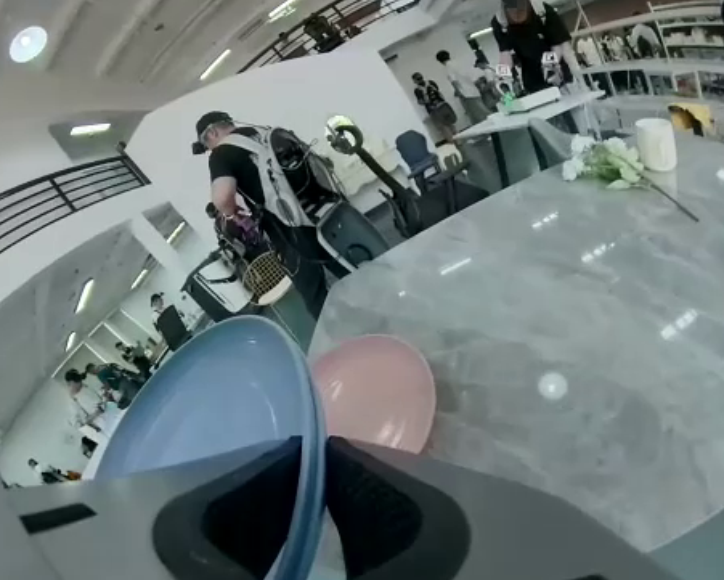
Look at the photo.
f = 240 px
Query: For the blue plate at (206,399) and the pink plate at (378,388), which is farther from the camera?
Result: the pink plate
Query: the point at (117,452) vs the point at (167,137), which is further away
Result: the point at (167,137)
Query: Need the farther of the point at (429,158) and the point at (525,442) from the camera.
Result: the point at (429,158)
